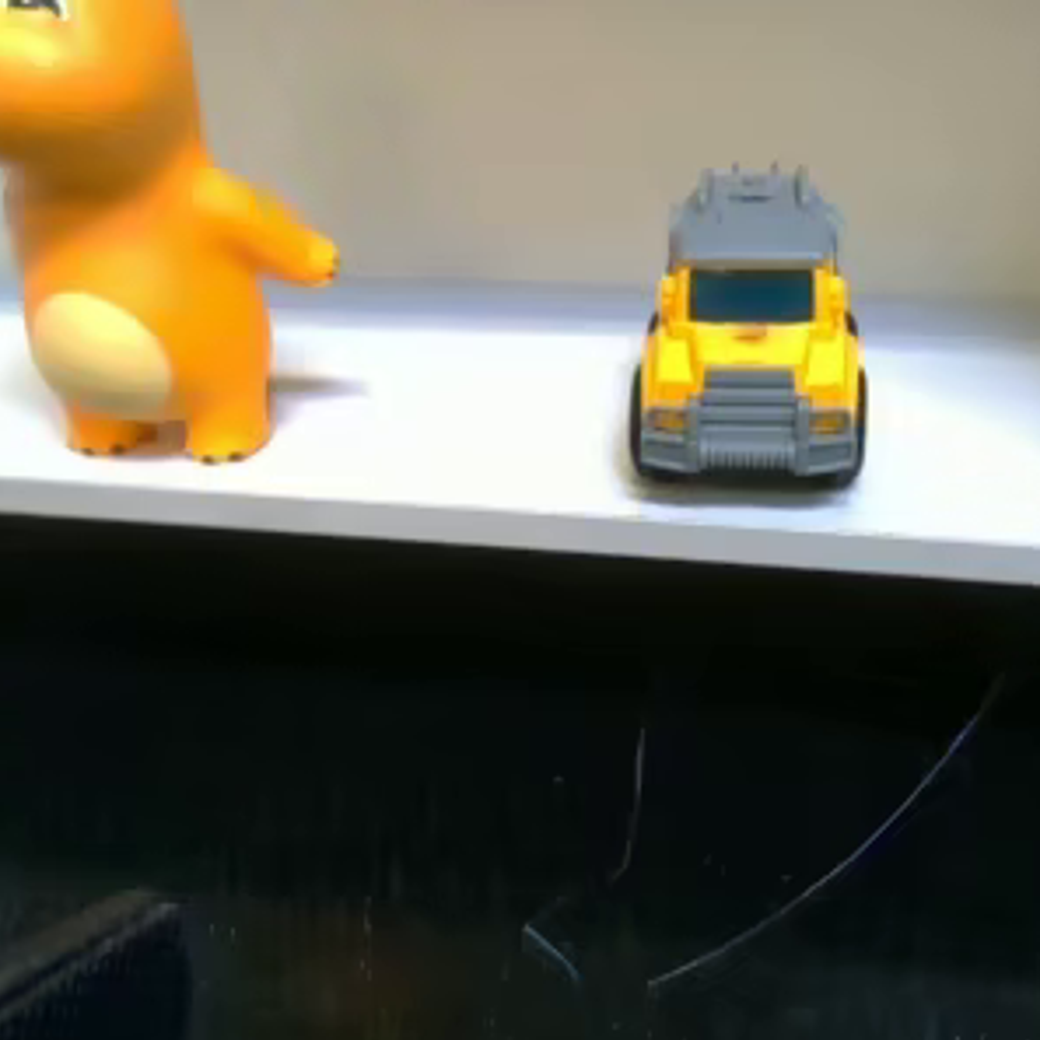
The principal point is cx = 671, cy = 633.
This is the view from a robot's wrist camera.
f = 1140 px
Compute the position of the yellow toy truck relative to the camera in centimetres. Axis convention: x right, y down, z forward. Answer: (1.9, -5.5, 27.9)
